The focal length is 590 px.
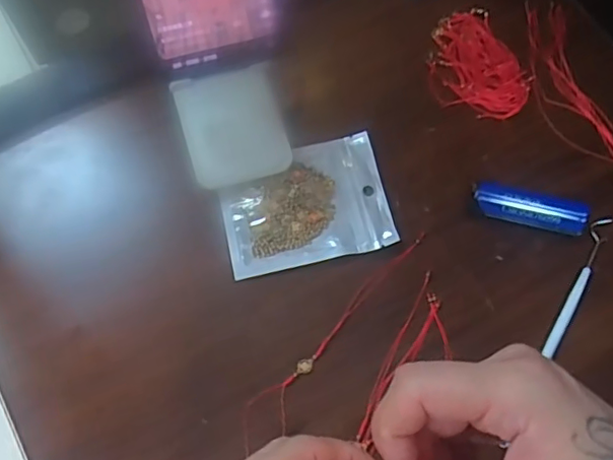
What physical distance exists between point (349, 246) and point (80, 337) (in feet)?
0.574

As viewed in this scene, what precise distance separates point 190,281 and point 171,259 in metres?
0.020

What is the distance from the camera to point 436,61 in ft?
1.428

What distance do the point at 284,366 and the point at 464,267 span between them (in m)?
0.131

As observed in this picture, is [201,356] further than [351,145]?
No

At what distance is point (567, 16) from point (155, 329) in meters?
0.377

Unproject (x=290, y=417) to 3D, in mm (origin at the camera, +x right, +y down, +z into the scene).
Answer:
(-9, 109, 339)

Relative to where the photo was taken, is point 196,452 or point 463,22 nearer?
point 196,452

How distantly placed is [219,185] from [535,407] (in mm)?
246

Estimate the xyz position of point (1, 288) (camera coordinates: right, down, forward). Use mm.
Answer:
(-188, 36, 361)

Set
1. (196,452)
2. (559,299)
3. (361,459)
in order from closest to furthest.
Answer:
(361,459) < (196,452) < (559,299)

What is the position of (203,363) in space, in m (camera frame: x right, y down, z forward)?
(-0.062, 0.080, 0.351)

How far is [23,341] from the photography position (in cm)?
34.9

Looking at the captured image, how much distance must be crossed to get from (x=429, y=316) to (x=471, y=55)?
0.198m

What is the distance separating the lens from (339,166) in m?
0.400

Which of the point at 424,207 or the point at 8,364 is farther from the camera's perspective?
the point at 424,207

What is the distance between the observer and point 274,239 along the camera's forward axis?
37.9 centimetres

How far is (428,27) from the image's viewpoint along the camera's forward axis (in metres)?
0.447

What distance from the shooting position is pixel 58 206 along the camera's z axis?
1.263 feet

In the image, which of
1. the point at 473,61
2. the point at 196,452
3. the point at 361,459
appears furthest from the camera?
the point at 473,61

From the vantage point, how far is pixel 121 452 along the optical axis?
33.0cm

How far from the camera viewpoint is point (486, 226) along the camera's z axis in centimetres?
38.7

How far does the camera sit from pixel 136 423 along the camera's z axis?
13.24 inches
